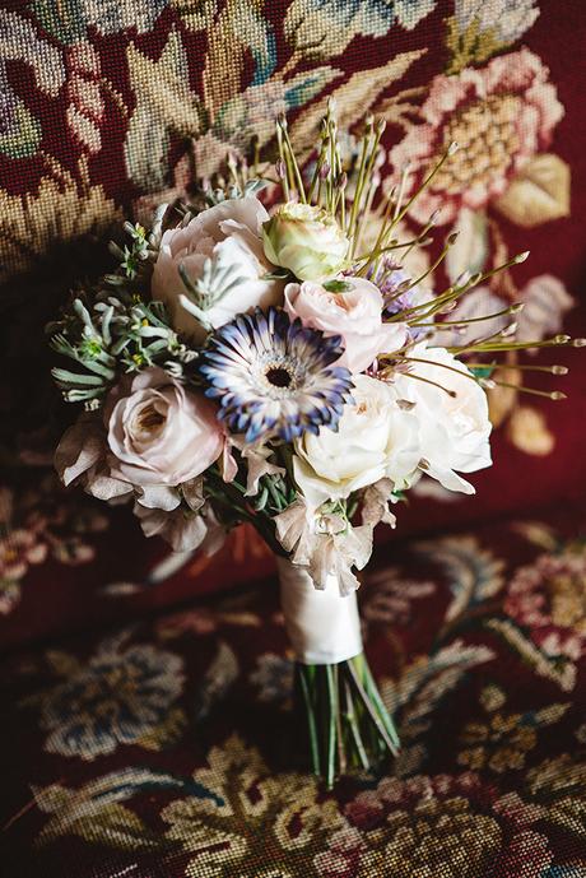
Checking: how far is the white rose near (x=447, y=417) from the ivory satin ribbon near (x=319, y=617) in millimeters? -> 152 mm
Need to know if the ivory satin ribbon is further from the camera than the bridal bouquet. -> Yep
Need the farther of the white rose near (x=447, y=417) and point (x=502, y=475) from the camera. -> Point (x=502, y=475)
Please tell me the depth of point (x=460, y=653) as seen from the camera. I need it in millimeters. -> 885 mm
